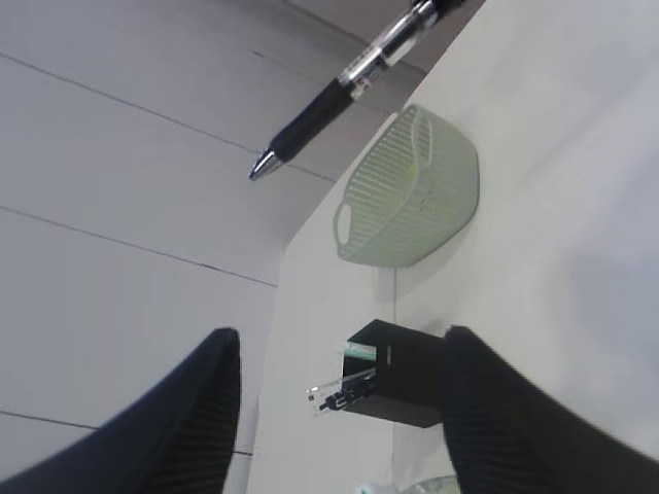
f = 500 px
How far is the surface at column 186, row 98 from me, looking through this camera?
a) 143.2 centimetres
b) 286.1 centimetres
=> a
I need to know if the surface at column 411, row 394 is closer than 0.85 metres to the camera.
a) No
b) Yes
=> b
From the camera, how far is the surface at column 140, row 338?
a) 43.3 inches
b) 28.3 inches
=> a
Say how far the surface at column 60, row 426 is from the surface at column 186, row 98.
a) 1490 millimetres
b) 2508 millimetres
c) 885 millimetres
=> c
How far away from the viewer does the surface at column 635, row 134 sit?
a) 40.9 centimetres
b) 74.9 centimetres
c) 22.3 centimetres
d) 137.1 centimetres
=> a
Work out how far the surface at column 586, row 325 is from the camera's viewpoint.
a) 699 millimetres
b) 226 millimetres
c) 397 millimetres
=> c
